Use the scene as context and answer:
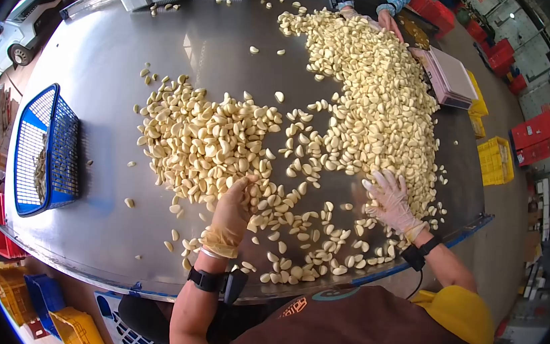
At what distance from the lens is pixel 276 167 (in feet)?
1.62

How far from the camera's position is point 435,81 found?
23.75 inches

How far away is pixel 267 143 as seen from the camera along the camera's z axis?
491 mm

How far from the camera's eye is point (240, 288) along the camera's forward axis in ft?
1.09

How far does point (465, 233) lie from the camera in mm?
499

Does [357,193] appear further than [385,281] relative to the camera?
No

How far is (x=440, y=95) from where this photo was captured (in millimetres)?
601

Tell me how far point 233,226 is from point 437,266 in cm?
44.8

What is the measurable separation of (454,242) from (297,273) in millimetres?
588

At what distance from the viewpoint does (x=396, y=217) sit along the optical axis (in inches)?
17.11

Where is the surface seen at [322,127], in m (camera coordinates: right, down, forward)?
(0.127, -0.121, 0.539)

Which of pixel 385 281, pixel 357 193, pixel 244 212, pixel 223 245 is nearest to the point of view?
pixel 223 245

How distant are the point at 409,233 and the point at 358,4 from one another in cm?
161.9

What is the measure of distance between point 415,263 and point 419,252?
0.111 ft

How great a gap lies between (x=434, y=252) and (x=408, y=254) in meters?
0.08

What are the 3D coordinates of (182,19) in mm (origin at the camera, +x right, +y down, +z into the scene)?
(-394, -622, 613)

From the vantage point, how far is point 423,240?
369 millimetres

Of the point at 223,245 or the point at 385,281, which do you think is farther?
the point at 385,281

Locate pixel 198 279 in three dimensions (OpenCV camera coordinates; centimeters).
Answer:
(-13.4, 18.8, 30.4)

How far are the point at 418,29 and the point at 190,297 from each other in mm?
1548

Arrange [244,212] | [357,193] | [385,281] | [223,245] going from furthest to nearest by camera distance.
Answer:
[385,281], [357,193], [244,212], [223,245]

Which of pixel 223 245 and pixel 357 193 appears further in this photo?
pixel 357 193

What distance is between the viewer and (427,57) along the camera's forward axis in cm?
60.5
